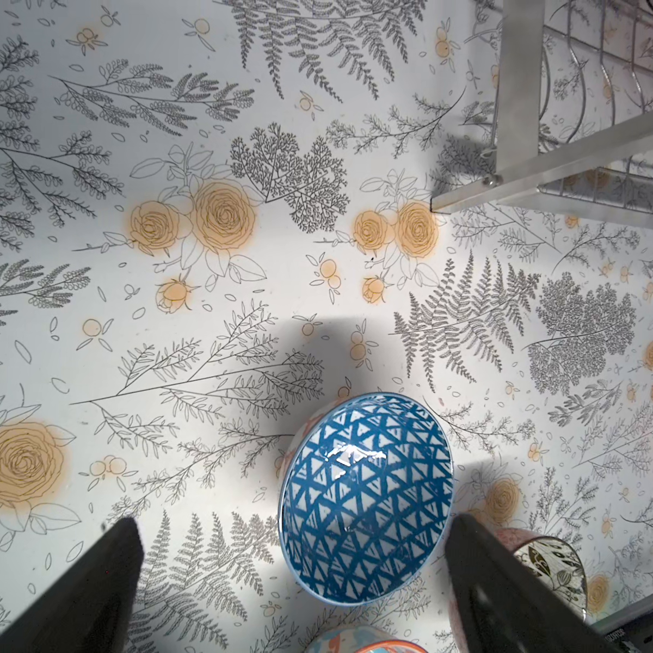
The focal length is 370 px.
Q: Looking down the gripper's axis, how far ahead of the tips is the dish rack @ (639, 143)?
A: ~12.0cm
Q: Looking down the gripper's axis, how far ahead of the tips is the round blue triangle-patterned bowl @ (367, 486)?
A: ~12.3cm
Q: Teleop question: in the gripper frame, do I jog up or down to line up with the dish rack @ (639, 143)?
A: up
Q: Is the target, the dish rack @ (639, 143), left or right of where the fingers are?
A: right
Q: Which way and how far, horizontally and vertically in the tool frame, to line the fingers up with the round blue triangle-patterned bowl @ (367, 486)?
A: 5.5cm right and 12.7cm down
